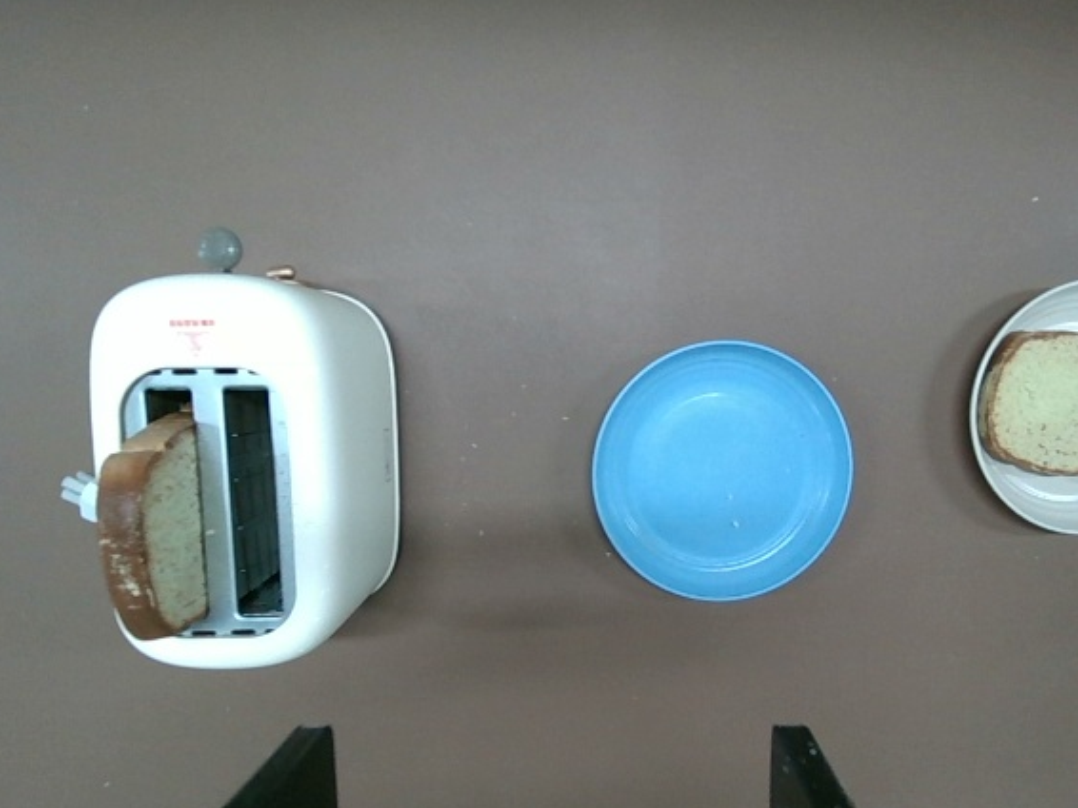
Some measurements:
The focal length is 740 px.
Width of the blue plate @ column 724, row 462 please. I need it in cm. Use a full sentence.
The breadth of the blue plate @ column 724, row 462 is about 19.8 cm.
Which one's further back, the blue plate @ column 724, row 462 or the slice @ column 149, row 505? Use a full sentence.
Comparing the slice @ column 149, row 505 and the blue plate @ column 724, row 462, the more distant object is the blue plate.
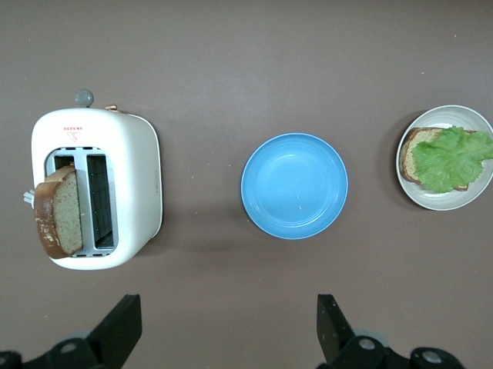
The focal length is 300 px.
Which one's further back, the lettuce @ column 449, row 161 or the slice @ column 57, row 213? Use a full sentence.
Comparing the slice @ column 57, row 213 and the lettuce @ column 449, row 161, the more distant object is the lettuce.
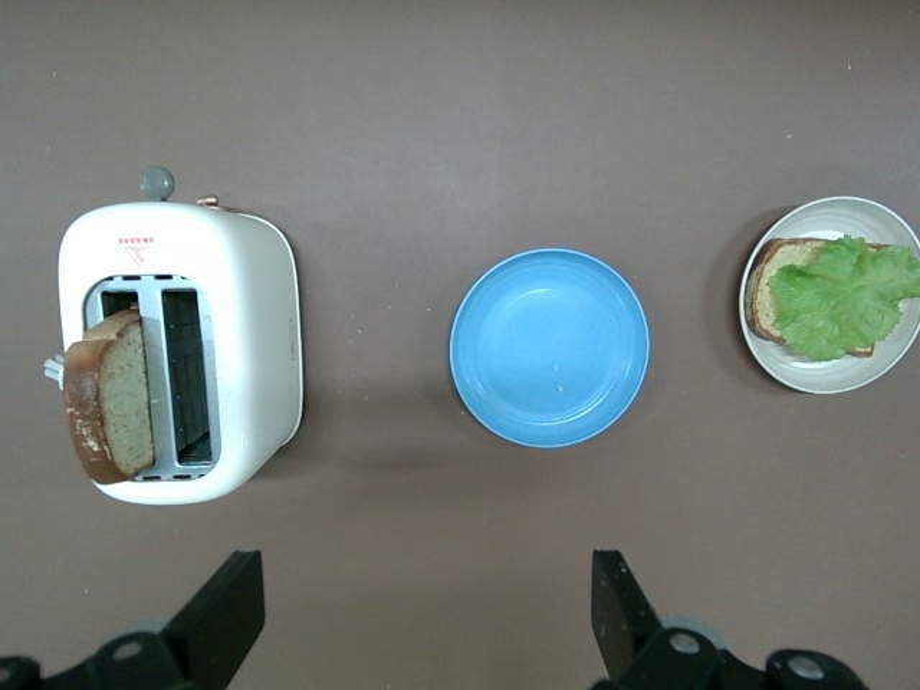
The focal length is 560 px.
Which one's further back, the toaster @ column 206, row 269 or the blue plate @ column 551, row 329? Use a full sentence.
Comparing the blue plate @ column 551, row 329 and the toaster @ column 206, row 269, the more distant object is the blue plate.
